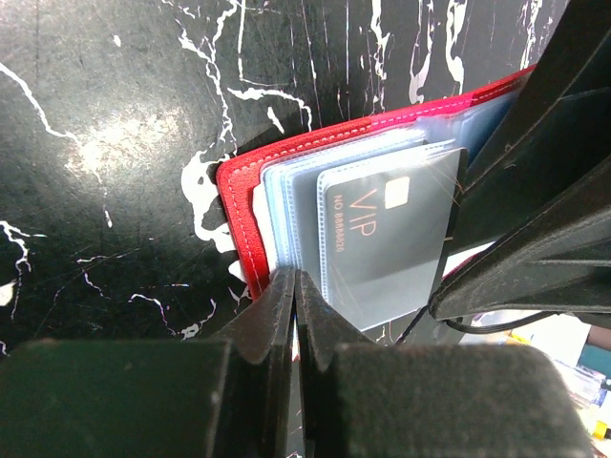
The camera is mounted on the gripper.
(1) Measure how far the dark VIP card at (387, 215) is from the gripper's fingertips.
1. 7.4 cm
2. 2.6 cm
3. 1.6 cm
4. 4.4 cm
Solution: 4
